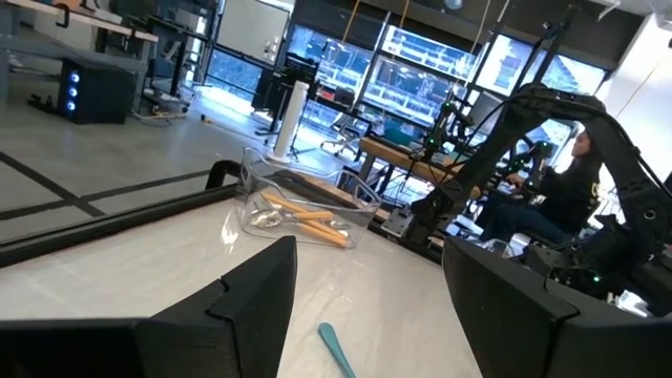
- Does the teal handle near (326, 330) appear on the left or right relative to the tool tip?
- Left.
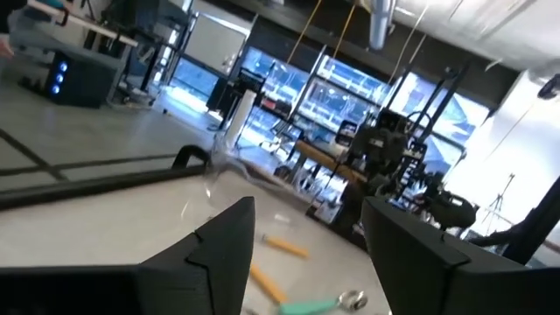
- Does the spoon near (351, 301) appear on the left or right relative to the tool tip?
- Right.
